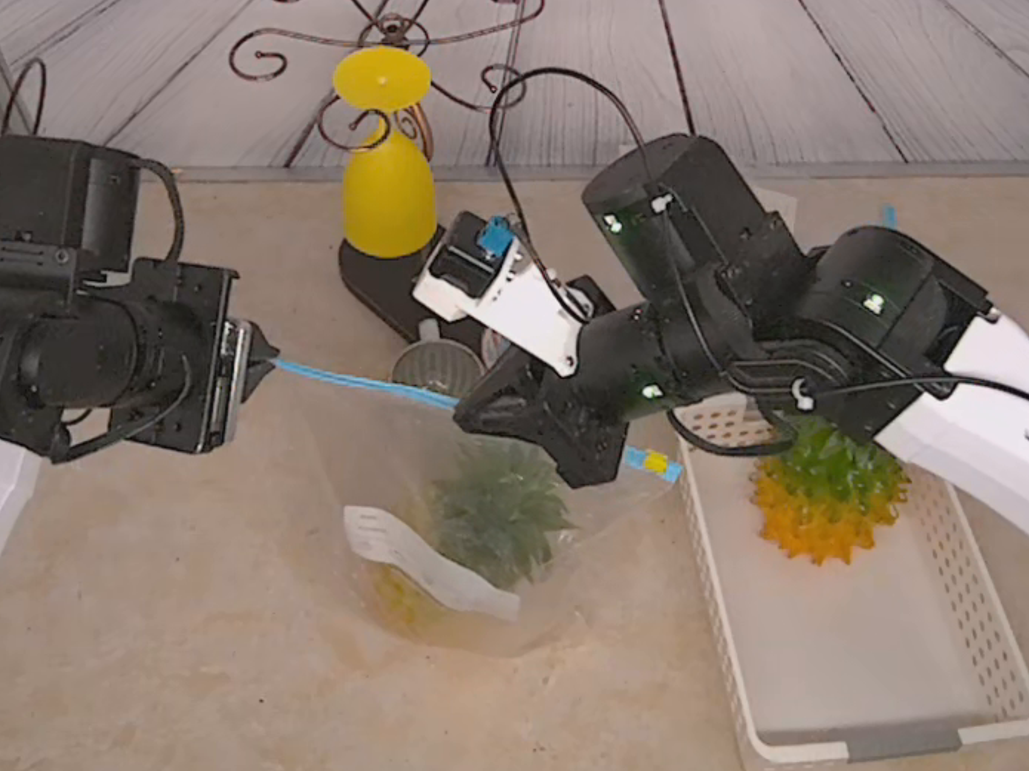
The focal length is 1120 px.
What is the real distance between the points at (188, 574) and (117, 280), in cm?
47.0
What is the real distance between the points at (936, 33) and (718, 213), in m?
0.763
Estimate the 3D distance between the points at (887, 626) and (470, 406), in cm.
46.4
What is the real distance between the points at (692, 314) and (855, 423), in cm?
8.3
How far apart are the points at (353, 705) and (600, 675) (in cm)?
19.4
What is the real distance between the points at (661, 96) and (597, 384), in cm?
69.0
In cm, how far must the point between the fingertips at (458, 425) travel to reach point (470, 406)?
2.6
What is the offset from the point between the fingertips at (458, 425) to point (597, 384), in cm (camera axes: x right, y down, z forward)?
7.4, -3.3, -8.1
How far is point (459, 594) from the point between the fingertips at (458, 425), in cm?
16.7
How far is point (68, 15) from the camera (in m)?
1.117
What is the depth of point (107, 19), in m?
1.123
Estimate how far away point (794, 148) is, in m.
1.253
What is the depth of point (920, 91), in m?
1.200
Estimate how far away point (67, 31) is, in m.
1.136
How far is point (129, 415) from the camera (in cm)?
61.5
